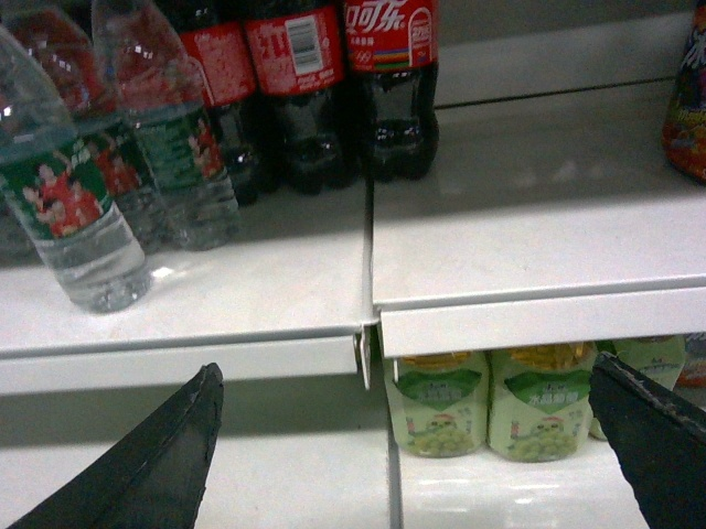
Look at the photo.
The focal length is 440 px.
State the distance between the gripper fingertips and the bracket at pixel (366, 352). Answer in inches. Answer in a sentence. The gap from the gripper tips to the bracket at pixel (366, 352) is around 8.4 inches.
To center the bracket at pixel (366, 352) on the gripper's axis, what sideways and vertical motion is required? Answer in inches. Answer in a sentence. To center the bracket at pixel (366, 352) on the tool axis, the gripper moves 0.3 inches to the left and 5.3 inches down.
